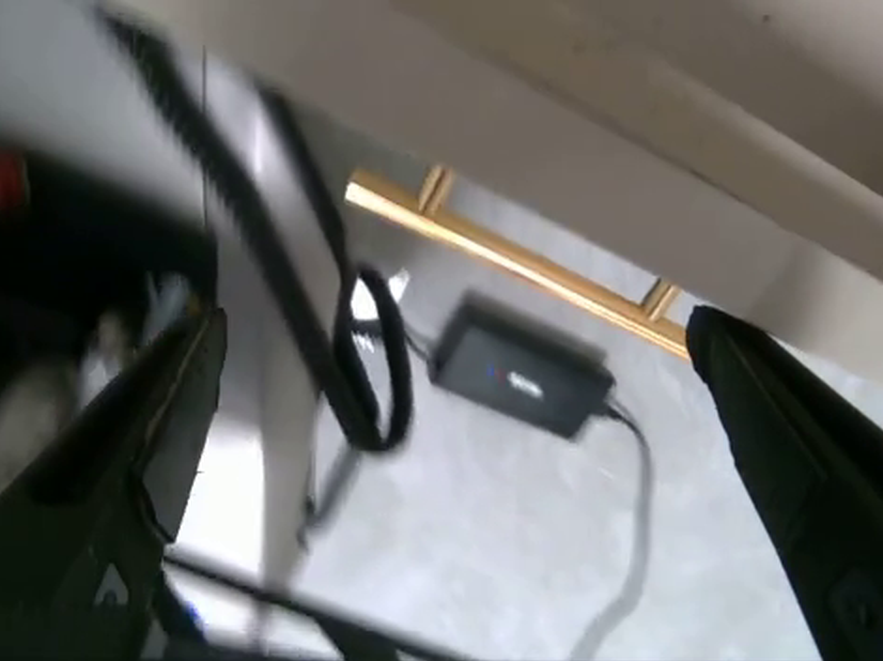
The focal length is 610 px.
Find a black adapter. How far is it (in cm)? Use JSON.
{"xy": [513, 365], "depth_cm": 76.8}
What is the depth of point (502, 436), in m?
0.827
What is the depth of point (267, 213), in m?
0.391
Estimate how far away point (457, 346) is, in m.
0.750
